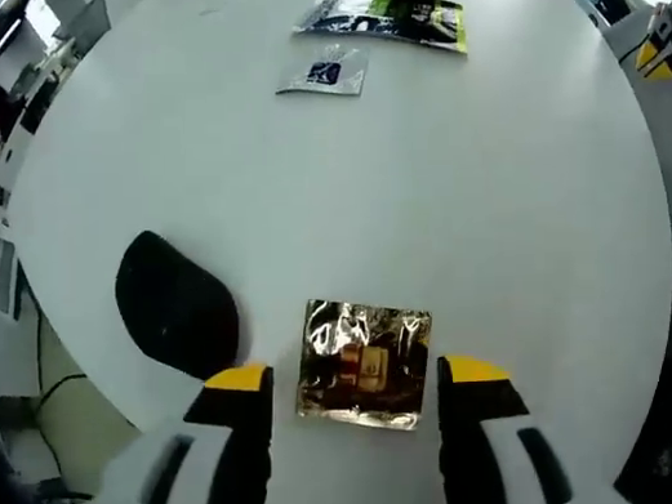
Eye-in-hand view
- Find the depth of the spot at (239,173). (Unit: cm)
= 15.9
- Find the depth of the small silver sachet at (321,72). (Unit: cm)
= 17.0
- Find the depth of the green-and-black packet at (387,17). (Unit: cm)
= 17.5
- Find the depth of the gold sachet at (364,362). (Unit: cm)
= 12.4
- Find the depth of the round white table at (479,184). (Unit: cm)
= 13.9
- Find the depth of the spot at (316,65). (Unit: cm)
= 17.3
